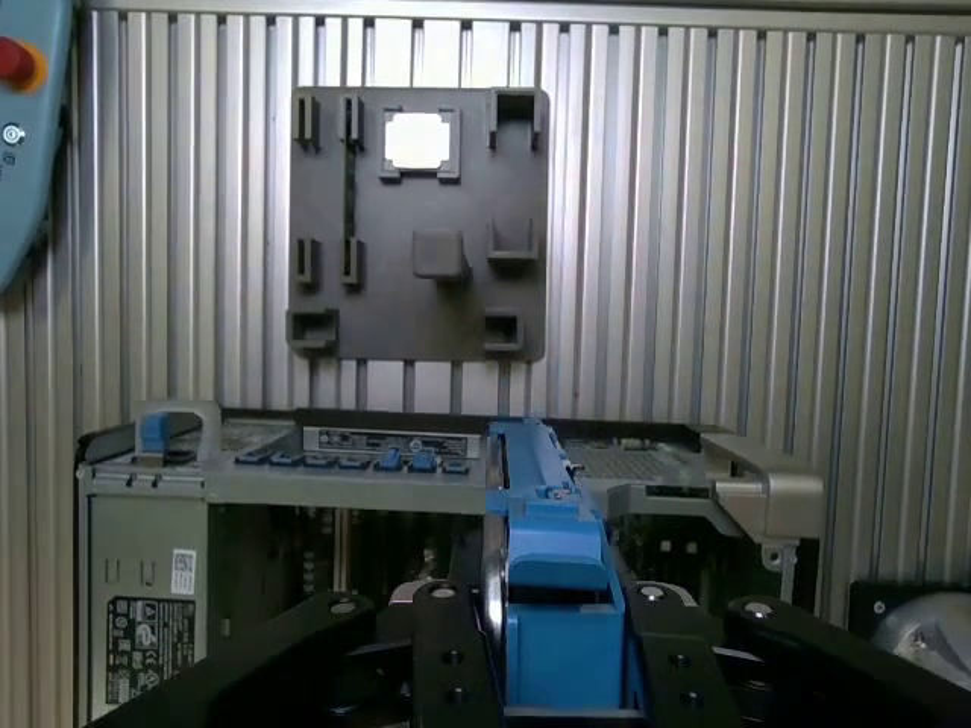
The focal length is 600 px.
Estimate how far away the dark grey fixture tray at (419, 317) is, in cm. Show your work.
Real span ≈ 21.5 cm
Edges: (415, 359), (419, 88)
Span in pixels = √((419 - 415)² + (359 - 88)²) = 271 px
Depth = focal length × real span / span in pixels = 600 × 21.5 / 271 = 47.6 cm
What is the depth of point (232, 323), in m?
0.488
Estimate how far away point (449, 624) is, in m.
0.105
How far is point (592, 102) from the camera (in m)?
0.482
